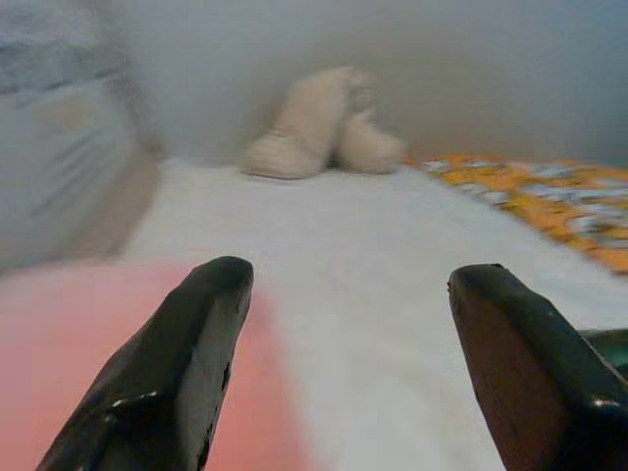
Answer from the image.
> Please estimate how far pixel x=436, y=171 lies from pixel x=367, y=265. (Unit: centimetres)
68.5 centimetres or so.
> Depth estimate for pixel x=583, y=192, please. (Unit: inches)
Its depth is about 43.0 inches.
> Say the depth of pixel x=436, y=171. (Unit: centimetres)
120.9 centimetres.
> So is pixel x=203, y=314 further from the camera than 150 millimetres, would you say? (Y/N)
N
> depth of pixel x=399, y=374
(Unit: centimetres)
41.1 centimetres from the camera.
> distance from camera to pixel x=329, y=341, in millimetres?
It's 451 millimetres away.
